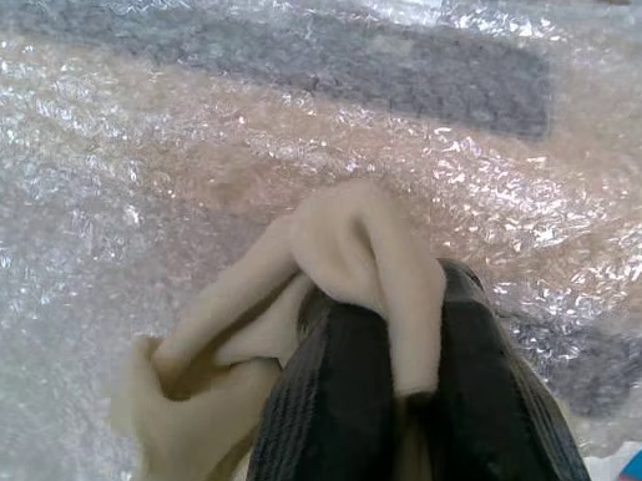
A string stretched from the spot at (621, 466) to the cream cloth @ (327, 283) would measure 221 millimetres.
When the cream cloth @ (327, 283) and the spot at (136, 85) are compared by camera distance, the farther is the spot at (136, 85).
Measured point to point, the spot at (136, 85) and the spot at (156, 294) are 94 millimetres apart.
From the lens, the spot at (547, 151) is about 181 millimetres away.
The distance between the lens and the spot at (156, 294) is 241 millimetres.
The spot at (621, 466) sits 217 millimetres from the camera.
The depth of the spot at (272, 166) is 214 millimetres.
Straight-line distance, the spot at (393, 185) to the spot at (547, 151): 59 millimetres.
